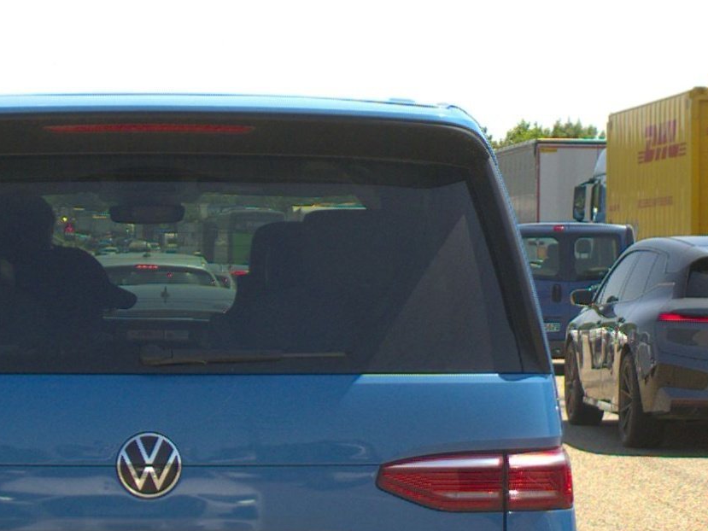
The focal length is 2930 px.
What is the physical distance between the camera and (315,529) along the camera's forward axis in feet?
19.0

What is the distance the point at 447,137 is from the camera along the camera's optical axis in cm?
585

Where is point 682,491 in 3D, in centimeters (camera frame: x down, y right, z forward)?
(147, 215, 1934)

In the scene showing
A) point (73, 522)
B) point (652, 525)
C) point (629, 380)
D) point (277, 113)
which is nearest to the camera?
point (73, 522)

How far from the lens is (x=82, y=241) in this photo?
5894mm

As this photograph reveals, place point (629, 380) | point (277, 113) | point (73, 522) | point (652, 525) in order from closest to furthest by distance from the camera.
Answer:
point (73, 522) → point (277, 113) → point (652, 525) → point (629, 380)

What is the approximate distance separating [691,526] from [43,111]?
35.6ft

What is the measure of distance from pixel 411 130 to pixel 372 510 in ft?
2.53

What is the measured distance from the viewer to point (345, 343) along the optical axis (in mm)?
6106

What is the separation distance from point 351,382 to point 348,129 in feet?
1.67

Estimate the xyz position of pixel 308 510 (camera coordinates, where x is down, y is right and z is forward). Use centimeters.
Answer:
(49, -9, 584)

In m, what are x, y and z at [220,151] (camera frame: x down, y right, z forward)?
(-0.23, -0.27, 5.91)

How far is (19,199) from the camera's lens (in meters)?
5.92

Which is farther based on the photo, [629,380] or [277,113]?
[629,380]

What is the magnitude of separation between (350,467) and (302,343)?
1.24ft

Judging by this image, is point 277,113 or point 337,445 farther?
point 277,113

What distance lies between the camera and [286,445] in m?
5.82

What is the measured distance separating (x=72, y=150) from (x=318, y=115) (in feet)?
2.20

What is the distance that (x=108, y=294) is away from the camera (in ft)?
21.0

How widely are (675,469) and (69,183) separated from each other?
603 inches

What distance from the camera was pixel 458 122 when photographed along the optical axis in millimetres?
6324

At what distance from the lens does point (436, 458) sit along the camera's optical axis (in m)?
5.86
